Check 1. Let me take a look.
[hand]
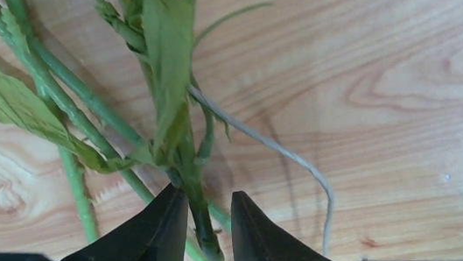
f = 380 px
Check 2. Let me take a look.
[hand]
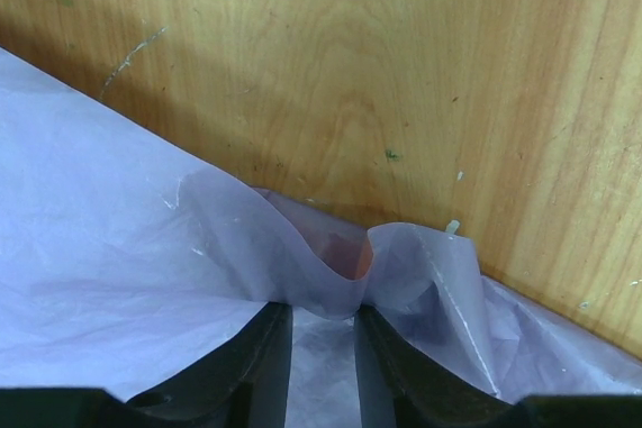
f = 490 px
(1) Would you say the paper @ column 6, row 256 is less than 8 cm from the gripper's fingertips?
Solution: No
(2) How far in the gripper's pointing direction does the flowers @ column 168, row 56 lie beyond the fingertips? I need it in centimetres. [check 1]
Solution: 0.9 cm
